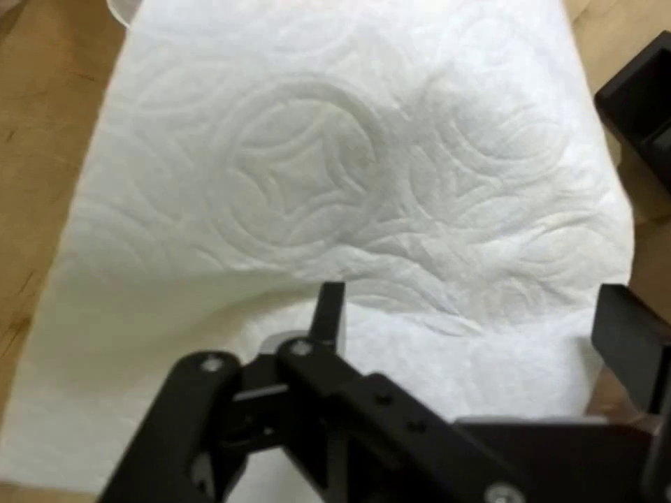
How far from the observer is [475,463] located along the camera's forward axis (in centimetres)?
7.3

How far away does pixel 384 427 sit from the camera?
0.08 metres

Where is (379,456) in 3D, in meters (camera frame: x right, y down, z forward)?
(0.007, 0.033, 0.083)

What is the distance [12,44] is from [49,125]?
0.03 metres

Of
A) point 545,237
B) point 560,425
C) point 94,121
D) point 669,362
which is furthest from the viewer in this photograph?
point 94,121

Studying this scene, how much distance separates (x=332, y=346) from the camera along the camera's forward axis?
0.12 m

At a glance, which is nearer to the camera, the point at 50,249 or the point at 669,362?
the point at 669,362

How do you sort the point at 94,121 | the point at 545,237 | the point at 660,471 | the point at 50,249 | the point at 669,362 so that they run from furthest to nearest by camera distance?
the point at 50,249 > the point at 94,121 > the point at 545,237 > the point at 669,362 > the point at 660,471

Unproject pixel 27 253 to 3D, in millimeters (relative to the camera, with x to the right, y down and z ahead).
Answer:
(-149, 1, 261)

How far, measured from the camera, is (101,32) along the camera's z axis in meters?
0.22

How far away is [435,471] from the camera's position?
72mm

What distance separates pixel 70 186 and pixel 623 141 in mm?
290

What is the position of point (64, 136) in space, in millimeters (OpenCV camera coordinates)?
(-120, -51, 238)

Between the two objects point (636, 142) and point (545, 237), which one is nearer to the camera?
point (545, 237)

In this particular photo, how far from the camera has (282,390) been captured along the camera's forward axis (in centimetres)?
11.3

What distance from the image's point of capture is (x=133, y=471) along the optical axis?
8.4 cm

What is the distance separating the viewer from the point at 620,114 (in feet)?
0.87

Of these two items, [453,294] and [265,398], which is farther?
[453,294]

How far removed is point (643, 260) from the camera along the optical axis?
0.32m

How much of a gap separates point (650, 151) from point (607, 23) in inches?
2.72

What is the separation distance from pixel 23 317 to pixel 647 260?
36.8cm

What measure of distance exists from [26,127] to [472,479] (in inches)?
9.43

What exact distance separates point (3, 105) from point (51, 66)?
0.03 metres
